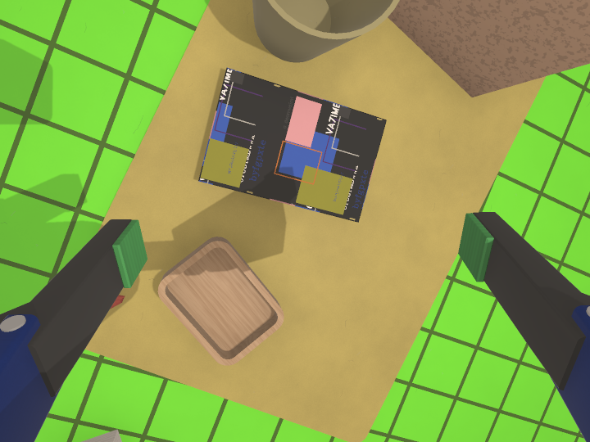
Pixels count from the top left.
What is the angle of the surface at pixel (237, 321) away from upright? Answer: 90 deg
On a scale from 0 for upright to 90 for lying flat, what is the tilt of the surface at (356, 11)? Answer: 8 deg
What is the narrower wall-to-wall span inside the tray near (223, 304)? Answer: 0.051 metres
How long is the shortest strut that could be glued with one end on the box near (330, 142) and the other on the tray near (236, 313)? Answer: 0.037 metres
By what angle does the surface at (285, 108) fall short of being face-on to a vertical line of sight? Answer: 0 deg
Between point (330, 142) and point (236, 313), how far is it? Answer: 0.147 metres
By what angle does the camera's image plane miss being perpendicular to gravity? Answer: 14 deg
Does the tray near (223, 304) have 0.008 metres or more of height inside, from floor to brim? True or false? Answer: true
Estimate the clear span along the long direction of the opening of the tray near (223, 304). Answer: 0.073 metres
